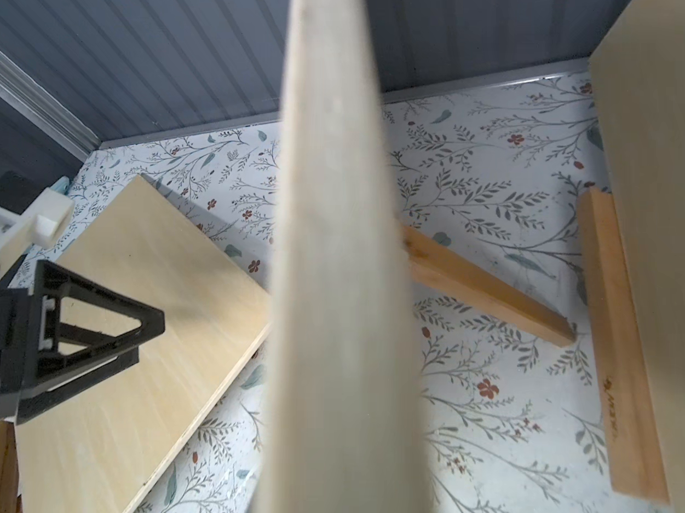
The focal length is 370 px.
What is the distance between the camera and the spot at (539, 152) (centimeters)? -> 38.4 cm.
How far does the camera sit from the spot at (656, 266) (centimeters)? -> 23.8 cm.
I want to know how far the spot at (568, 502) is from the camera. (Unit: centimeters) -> 26.7 cm.
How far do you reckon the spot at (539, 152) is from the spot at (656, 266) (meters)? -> 0.180 m.
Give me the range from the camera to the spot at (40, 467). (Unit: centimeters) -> 37.0 cm.
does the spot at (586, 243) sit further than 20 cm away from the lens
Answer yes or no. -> Yes.
